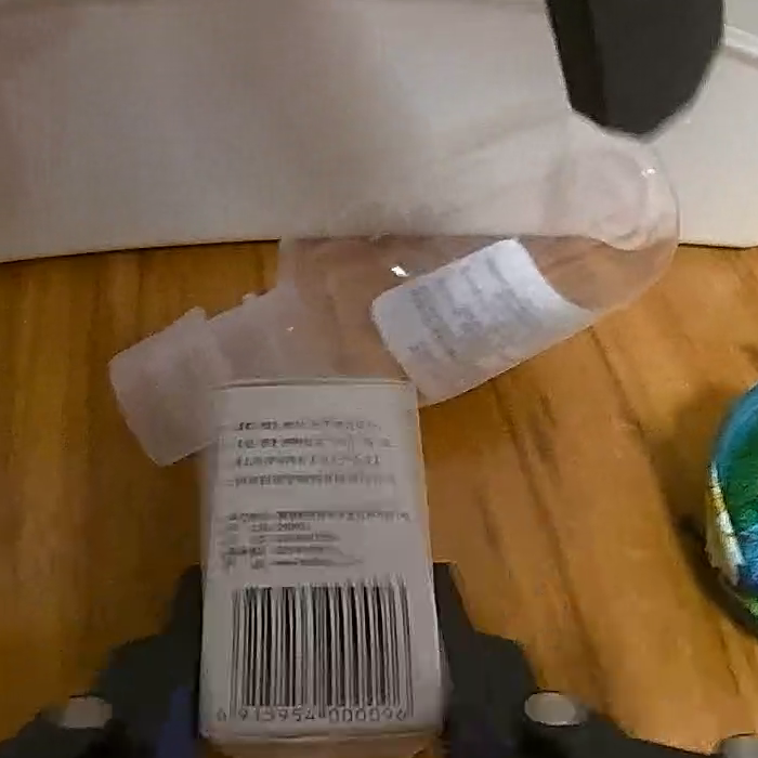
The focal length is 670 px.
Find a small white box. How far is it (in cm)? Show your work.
Pixel: (321, 617)
Opposite edges: (205, 571), (431, 571)
Size in the image = 431 - 205 = 226 px
Actual size ~ 3.3 cm
Depth = focal length * actual size / size in the image = 670 * 3.3 / 226 = 9.8 cm
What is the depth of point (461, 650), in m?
0.090
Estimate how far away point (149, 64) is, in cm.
12.7
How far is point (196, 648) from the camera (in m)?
0.090
